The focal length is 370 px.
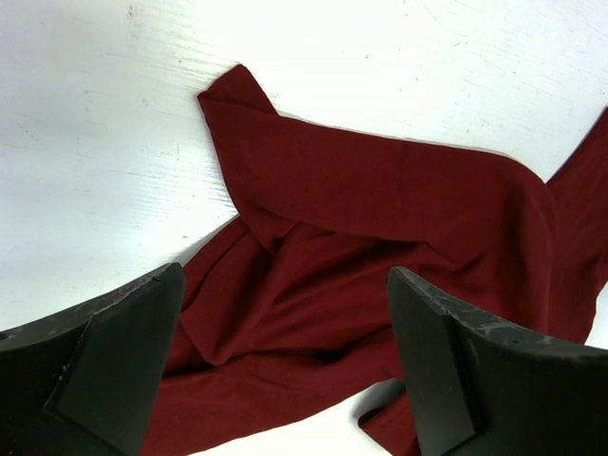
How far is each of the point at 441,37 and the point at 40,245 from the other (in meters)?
0.294

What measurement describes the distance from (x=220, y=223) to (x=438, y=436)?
19.2 centimetres

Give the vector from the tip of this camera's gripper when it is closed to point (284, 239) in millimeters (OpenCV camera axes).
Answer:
(-3, -11, 105)

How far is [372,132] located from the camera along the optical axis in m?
0.267

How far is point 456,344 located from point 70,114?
217mm

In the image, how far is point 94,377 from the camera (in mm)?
87

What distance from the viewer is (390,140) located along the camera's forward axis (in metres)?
0.272

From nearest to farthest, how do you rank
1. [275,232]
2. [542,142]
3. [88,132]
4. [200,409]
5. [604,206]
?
[88,132] < [275,232] < [200,409] < [542,142] < [604,206]

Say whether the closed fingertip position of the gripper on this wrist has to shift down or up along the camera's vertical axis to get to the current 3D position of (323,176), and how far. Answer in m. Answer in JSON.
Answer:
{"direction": "up", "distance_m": 0.054}

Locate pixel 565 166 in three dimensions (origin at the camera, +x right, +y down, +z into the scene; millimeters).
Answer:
(253, -61, 348)

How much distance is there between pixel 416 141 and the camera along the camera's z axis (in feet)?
0.925

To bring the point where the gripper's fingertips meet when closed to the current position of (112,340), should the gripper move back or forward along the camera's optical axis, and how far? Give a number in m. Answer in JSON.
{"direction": "back", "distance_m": 0.054}

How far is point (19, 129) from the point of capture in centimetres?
19.6

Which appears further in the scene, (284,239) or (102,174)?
(284,239)

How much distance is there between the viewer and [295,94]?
238 millimetres

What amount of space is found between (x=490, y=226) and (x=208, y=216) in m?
0.250

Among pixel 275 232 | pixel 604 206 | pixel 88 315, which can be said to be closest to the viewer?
pixel 88 315

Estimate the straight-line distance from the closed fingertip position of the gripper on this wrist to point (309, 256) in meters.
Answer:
0.126

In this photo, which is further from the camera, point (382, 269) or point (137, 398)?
point (382, 269)

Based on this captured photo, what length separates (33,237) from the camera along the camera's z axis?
0.219 meters

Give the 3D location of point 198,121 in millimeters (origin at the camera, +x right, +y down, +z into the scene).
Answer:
(-60, -67, 225)

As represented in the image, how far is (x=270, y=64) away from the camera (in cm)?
22.6

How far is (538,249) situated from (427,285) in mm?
288

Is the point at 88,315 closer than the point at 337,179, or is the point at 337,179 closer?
the point at 88,315

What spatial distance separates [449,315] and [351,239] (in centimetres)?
19.9

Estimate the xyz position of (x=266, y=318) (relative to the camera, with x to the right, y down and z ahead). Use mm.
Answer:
(-24, 68, 291)

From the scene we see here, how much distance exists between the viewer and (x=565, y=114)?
322 millimetres
